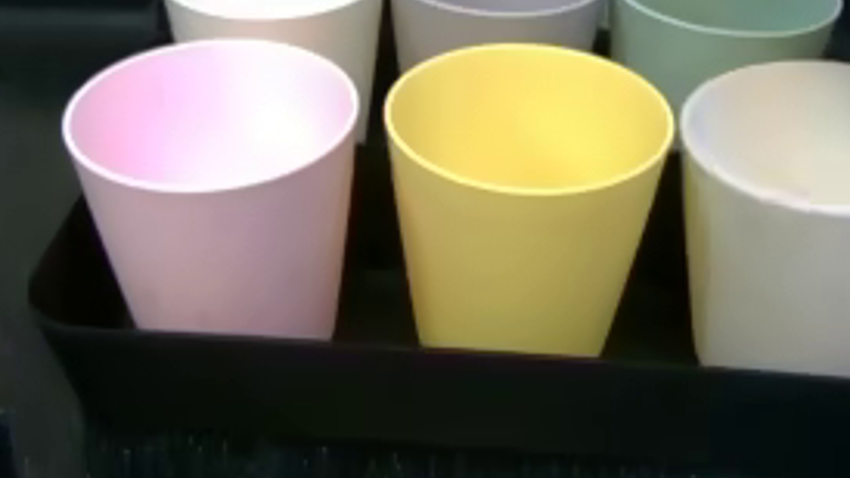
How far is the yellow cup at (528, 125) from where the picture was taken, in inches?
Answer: around 11.7 inches
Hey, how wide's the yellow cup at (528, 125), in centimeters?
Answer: around 6.5 centimeters
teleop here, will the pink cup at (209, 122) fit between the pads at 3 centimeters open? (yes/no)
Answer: no
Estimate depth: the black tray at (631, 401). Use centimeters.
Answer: around 27.1 centimeters
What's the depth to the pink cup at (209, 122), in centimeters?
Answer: around 28.7 centimeters
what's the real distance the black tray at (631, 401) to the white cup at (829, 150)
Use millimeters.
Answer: around 87 millimeters
